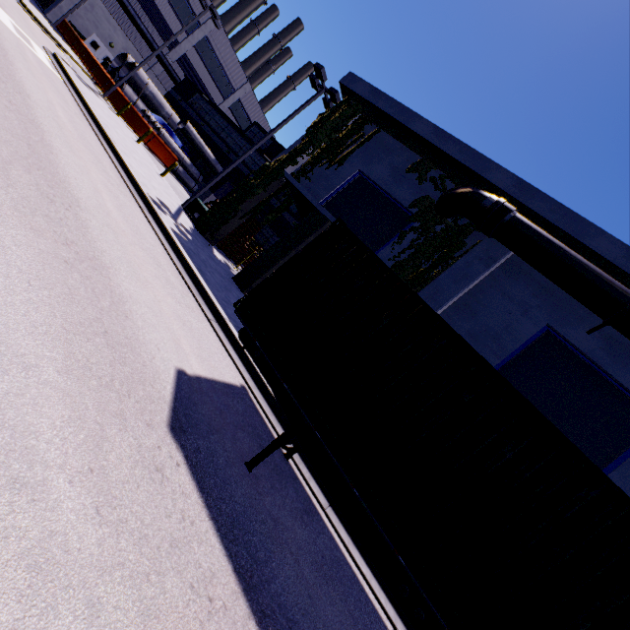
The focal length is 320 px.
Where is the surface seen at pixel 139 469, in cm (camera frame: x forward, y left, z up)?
(304, 169, -148)

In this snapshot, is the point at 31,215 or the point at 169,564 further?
the point at 31,215

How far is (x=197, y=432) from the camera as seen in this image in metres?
4.25

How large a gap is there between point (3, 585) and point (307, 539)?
3.91 metres

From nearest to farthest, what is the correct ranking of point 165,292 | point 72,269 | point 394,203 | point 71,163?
1. point 72,269
2. point 165,292
3. point 71,163
4. point 394,203

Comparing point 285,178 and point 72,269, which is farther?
point 285,178

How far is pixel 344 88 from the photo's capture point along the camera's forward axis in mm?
15328

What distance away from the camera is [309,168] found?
51.0ft

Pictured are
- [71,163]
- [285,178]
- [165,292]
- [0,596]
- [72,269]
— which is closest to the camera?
[0,596]

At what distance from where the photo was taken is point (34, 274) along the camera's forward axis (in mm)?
3699

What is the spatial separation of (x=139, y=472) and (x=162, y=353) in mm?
2239

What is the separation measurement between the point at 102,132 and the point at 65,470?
49.1 ft

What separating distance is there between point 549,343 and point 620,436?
10.3ft

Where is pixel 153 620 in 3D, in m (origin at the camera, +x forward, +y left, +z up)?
(2.23, 1.15, -2.17)

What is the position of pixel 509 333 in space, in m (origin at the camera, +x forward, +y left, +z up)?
(10.77, -6.65, -0.62)

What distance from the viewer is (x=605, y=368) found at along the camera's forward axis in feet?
31.9

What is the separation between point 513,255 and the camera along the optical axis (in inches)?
455

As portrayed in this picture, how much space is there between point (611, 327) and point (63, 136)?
56.0 ft

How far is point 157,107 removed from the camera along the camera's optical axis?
2942 centimetres

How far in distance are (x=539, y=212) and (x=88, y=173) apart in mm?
13633

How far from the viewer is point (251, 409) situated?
6.38 meters

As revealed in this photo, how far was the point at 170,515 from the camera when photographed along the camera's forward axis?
2973 millimetres

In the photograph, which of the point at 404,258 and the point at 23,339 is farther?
the point at 404,258
